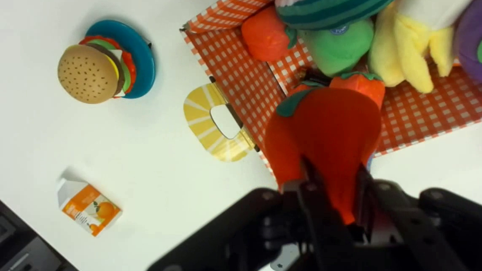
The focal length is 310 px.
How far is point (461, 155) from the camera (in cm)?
37.5
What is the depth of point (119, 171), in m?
0.49
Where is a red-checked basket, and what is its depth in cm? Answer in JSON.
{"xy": [464, 102], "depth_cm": 25.8}
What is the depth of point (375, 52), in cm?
27.4
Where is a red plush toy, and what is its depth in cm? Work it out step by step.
Location: (323, 128)
Endpoints: (266, 131), (367, 162)
Size in pixels = √((367 - 266)² + (162 - 131)²) = 106 px
Physical size ≈ 5.9 cm
Depth = focal length · physical size / size in pixels = 310 · 5.9 / 106 = 17.3 cm
